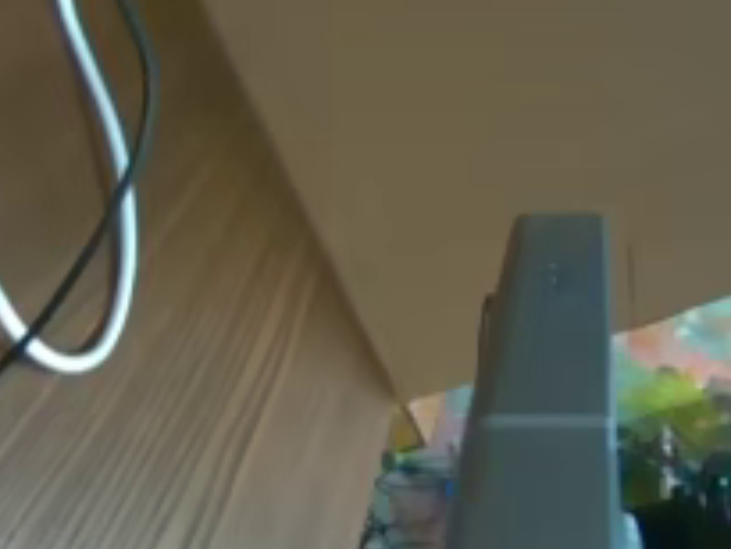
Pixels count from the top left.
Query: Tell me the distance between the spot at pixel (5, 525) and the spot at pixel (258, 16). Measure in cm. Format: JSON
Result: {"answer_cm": 47.2}
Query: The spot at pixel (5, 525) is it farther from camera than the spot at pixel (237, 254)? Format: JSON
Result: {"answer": false}
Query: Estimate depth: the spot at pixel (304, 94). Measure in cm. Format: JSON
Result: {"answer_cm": 89.7}
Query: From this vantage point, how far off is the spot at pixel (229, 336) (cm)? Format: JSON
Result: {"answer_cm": 75.4}
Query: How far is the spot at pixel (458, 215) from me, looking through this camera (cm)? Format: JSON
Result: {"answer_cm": 91.5}
